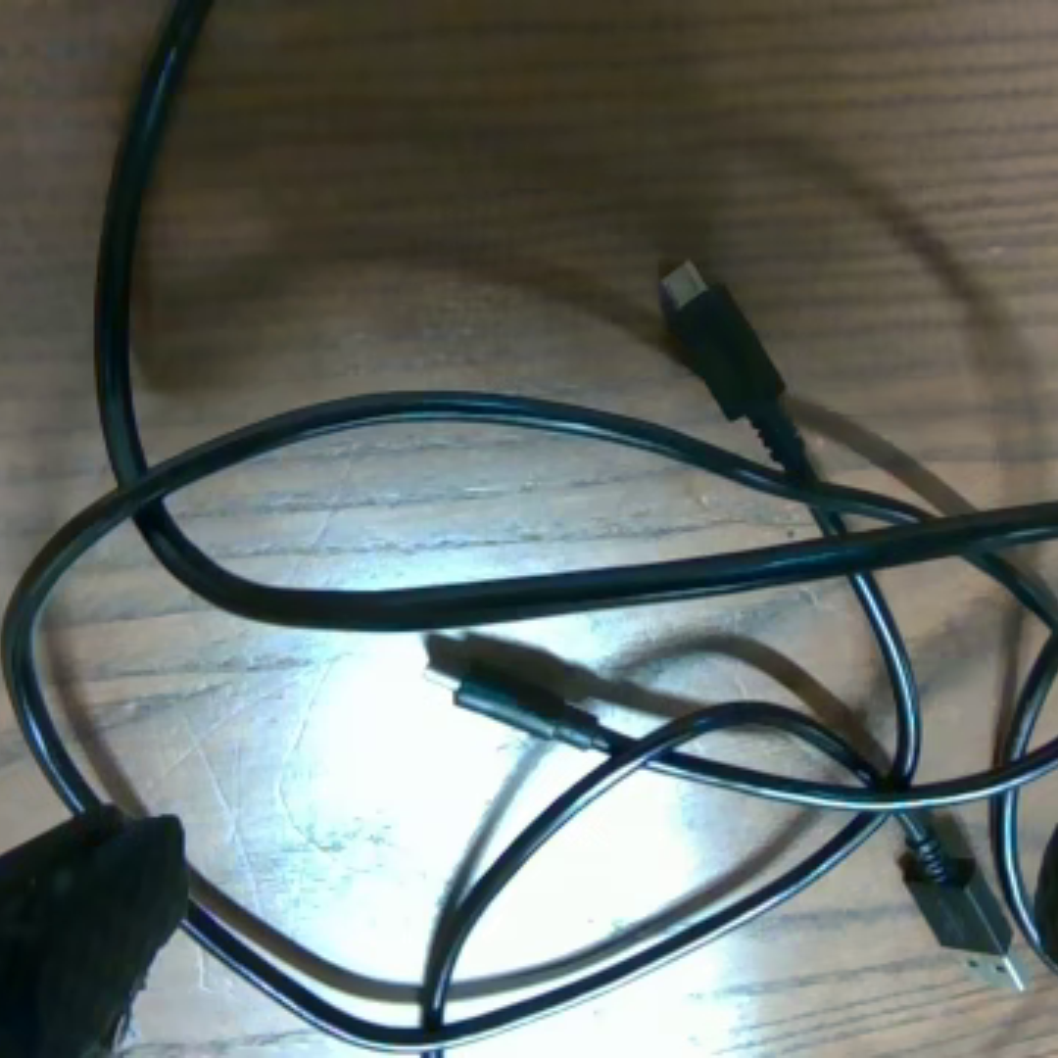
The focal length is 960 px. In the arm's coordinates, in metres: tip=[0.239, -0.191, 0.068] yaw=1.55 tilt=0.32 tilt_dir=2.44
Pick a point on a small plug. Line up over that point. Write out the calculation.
Small plug: at (509, 700)
Going straight down, the gripper lands at: (523, 629)
Gap right in the picture ≈ -0.004 m
Gap up in the picture ≈ -0.012 m
Picture right, in the arm's axes = (cos(yaw), sin(yaw)) = (cos(1.55), sin(1.55)) = (0.021, 1.000)
Picture up, in the arm's axes = (-sin(yaw), cos(yaw)) = (-1.000, 0.021)
Move = gap right × picture right + gap up × picture up = -0.004 × (0.021, 1.000) + (-0.012) × (-1.000, 0.021) = (0.012, -0.004) m
Goal = tip + move = (0.239, -0.191) + (0.012, -0.004) = (0.251, -0.195) m
Length of the move = √(0.012² + (-0.004)²) = 0.013 m
Lined up to begin with (within 0.02 m)? 0.013 < 0.02, so yes
